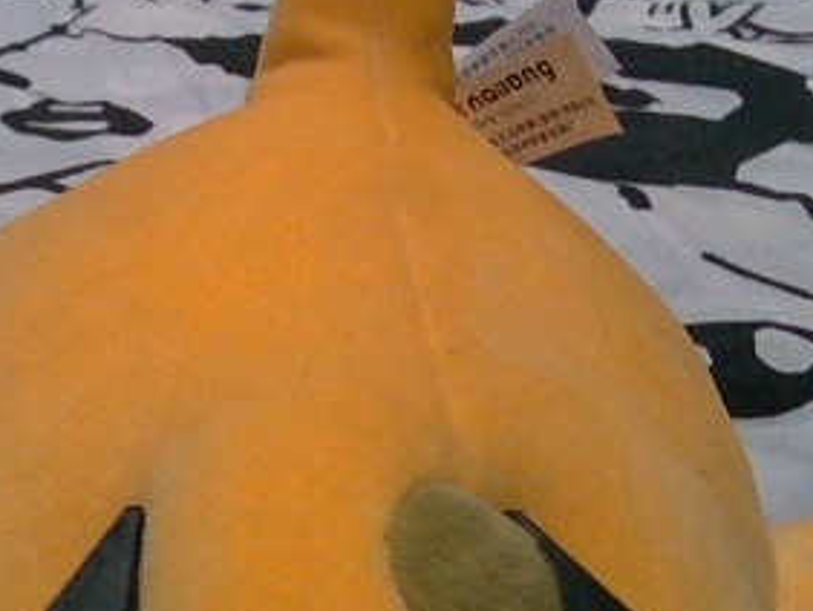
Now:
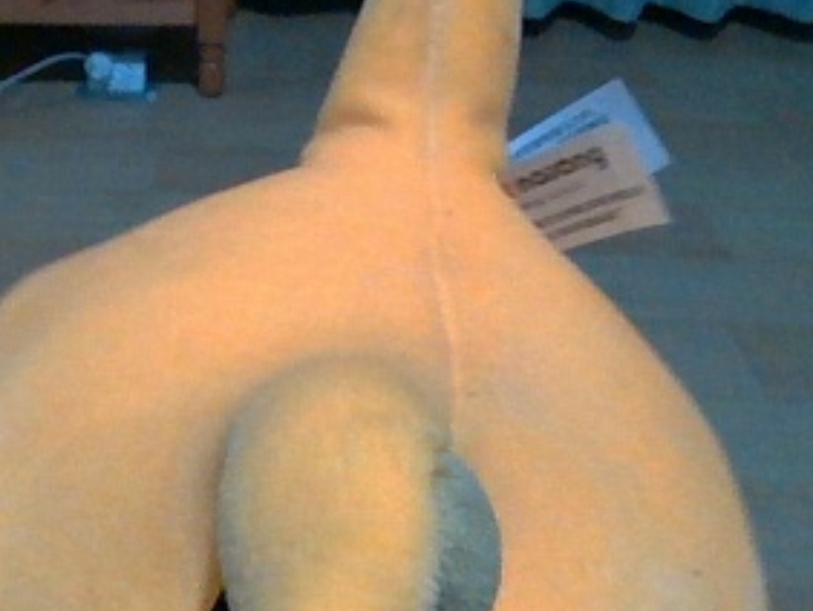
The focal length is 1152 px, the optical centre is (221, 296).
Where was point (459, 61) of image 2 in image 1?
moved
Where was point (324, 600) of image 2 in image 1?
moved
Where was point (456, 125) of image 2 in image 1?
moved
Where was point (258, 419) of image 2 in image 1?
moved
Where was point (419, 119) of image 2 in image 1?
moved
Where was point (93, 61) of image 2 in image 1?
out of view
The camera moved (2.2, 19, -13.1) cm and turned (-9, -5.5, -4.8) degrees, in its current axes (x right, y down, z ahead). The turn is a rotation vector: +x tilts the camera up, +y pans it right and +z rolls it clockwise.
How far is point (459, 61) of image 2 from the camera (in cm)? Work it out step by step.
Match in image 1: it moved, so can't triangulate
Depth by eye ≈ 19.2 cm
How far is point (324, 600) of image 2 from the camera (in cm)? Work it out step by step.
Match in image 1: it moved, so can't triangulate
Depth by eye ≈ 7.5 cm
